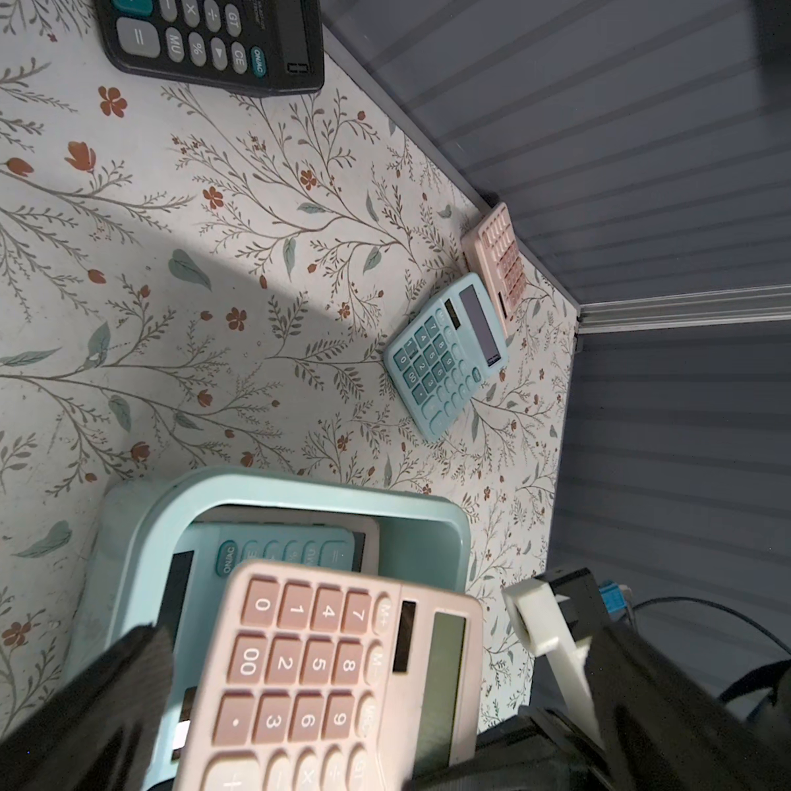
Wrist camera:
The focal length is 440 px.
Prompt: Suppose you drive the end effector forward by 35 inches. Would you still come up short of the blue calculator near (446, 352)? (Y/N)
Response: N

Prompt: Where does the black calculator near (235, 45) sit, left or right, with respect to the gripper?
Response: Left

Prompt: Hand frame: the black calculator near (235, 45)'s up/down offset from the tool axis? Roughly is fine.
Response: 6 inches up

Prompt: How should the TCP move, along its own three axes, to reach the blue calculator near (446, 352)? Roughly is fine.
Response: 3 inches to the right, 4 inches down and 15 inches forward

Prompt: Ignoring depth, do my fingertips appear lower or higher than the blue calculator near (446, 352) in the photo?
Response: Lower

